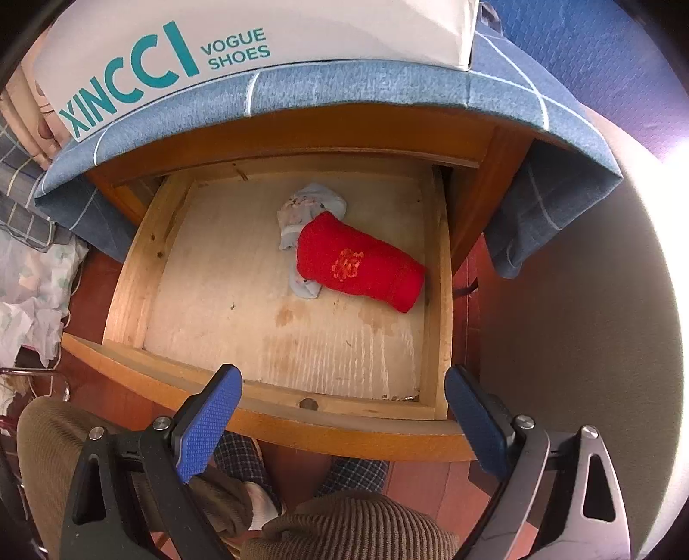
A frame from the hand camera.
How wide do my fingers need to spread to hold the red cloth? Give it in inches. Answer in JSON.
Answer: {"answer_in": 2.6}
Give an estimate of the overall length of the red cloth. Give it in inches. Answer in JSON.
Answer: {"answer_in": 5.4}
